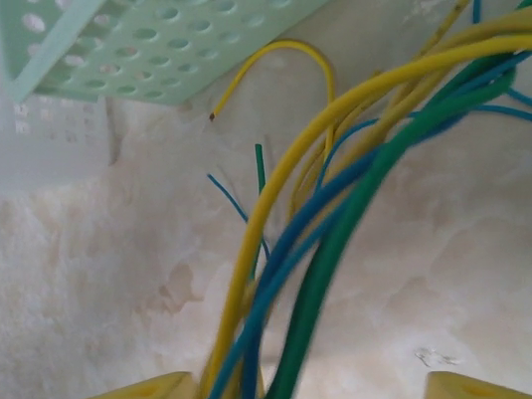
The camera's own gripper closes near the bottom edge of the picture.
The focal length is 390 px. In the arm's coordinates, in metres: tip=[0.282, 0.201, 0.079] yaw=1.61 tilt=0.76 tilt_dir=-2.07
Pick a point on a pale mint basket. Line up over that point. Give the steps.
Pale mint basket: pixel (142, 50)
Going straight down, the gripper lands at: (426, 324)
Gap right in the picture ≈ -0.094 m
Gap up in the picture ≈ 0.105 m
Picture right, in the arm's axes = (cos(yaw), sin(yaw)) = (cos(1.61), sin(1.61)) = (-0.039, 0.999)
Picture up, in the arm's axes = (-sin(yaw), cos(yaw)) = (-0.999, -0.039)
Move = gap right × picture right + gap up × picture up = -0.094 × (-0.039, 0.999) + 0.105 × (-0.999, -0.039) = (-0.101, -0.098) m
New position = tip + move = (0.282, 0.201) + (-0.101, -0.098) = (0.181, 0.103) m
Distance to move = √((-0.101)² + (-0.098)²) = 0.141 m
Lined up before moving (within 0.02 m)? 0.141 ≥ 0.02, so no
